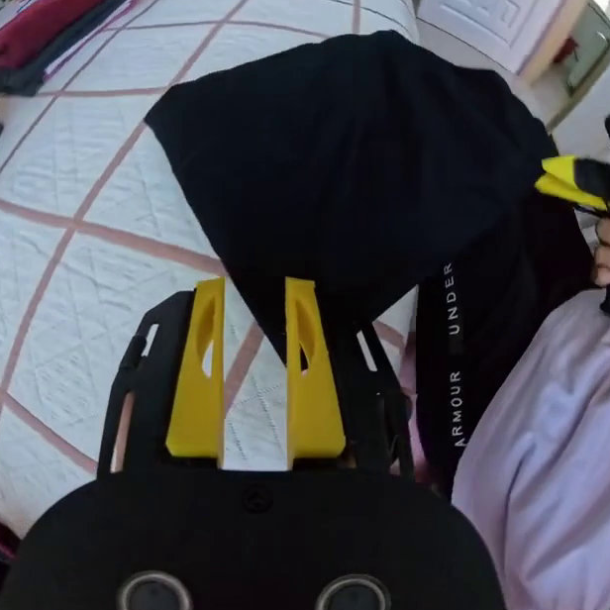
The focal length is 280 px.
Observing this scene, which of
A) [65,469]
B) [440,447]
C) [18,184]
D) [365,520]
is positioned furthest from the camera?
[440,447]

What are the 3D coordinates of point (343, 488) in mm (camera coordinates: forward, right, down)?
(53, 10, 39)

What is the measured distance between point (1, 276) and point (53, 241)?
9.4cm

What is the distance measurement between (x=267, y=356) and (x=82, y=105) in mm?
437

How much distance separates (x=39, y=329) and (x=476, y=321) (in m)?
0.520

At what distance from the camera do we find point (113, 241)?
0.726 ft

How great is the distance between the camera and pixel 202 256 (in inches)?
9.04

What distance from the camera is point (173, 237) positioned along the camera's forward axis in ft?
0.754

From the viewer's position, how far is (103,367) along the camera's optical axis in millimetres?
200

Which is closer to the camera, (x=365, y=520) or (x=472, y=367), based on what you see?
(x=365, y=520)

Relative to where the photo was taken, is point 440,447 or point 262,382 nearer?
point 262,382

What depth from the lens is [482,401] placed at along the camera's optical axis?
0.317 m

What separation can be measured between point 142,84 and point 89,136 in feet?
0.359

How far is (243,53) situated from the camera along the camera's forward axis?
0.958 ft

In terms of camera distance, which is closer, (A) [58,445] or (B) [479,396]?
(A) [58,445]

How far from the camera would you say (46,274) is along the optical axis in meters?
0.204

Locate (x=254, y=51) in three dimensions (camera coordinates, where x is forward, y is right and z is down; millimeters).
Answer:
(295, -52, -366)

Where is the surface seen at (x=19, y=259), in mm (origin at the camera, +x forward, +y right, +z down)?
(200, -321, -47)

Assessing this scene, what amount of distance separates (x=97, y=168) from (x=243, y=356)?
0.271 metres

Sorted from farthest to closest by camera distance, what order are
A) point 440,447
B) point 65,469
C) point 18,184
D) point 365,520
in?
1. point 440,447
2. point 18,184
3. point 65,469
4. point 365,520

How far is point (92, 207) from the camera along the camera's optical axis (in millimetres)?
224

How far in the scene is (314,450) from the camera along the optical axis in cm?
6.6

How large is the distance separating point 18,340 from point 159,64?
42.5cm
